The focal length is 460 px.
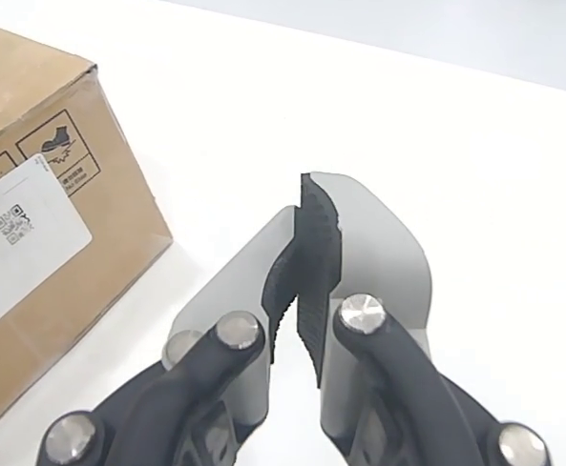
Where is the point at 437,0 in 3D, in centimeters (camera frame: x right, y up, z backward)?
(62.3, 95.4, -178.7)

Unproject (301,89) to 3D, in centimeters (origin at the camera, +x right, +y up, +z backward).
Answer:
(1.6, 15.5, -48.8)

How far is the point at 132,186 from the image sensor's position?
317 millimetres

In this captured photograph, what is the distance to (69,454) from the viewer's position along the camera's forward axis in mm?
69

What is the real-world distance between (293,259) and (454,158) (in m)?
0.33

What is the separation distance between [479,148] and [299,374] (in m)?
0.26

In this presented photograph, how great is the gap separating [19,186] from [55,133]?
0.03m

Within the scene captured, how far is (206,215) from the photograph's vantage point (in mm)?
395

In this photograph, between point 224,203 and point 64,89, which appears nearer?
point 64,89

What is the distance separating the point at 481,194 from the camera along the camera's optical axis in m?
0.37

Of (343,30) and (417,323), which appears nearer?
(417,323)

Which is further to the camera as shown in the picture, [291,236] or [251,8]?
[251,8]

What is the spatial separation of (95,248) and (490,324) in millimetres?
270

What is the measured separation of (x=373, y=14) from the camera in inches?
69.29

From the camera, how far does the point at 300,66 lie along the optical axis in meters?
0.51

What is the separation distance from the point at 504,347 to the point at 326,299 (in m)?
0.24

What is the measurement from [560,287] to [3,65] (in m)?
0.39

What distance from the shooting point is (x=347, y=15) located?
177.0 cm

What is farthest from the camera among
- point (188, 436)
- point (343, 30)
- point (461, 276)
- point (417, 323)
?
point (343, 30)

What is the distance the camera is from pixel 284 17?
1804mm

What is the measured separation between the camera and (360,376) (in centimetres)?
8.3

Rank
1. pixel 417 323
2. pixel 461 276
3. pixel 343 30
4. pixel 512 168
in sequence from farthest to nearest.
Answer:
pixel 343 30, pixel 512 168, pixel 461 276, pixel 417 323

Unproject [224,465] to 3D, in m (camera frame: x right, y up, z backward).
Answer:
(-0.011, -0.044, -0.088)
